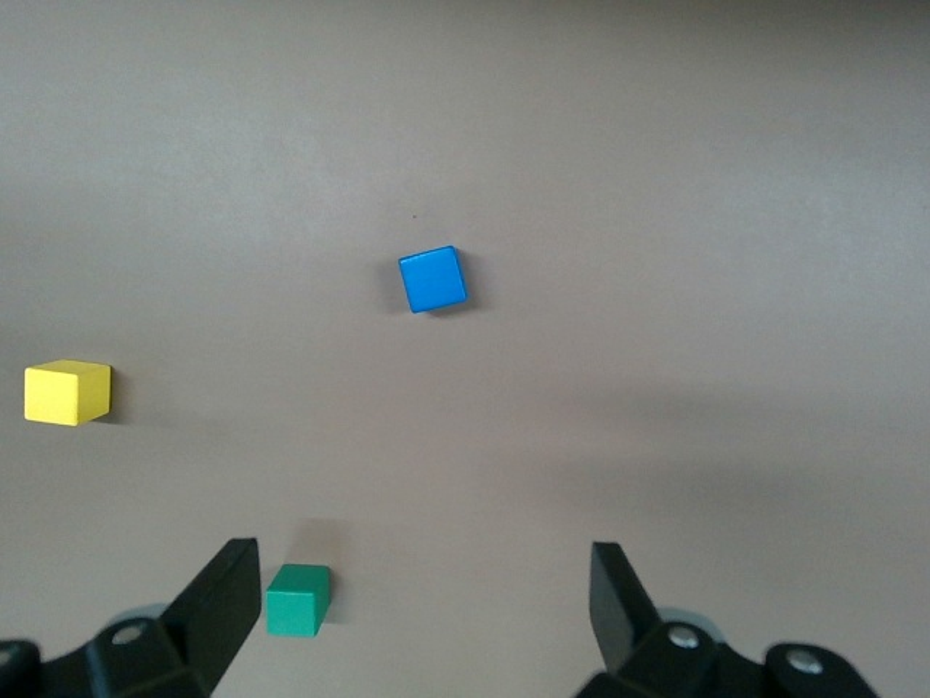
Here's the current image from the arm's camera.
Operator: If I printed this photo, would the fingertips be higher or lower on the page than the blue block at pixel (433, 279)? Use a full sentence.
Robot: In the photo, the fingertips appear lower than the blue block at pixel (433, 279).
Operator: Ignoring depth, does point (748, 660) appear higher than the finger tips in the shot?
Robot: No.
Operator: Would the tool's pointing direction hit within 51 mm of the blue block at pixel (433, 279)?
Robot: no
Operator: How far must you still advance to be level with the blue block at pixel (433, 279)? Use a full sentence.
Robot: Moving straight along its axis, the tool tip reaches the level of the blue block at pixel (433, 279) after 337 mm.
